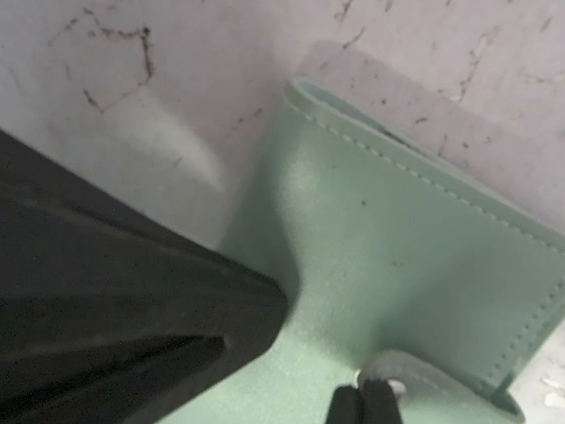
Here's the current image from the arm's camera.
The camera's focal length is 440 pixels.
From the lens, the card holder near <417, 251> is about 9.5 centimeters away.
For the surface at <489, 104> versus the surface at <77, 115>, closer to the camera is the surface at <489, 104>.
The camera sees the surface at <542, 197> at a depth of 9.5 centimeters.
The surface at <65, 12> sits 10.8 centimeters from the camera.
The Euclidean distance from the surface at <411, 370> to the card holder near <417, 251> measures 2.8 centimeters.
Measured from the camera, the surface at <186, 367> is 9.9 centimeters away.
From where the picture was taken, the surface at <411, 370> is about 10.4 centimeters away.
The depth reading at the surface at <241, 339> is 10.2 centimeters.
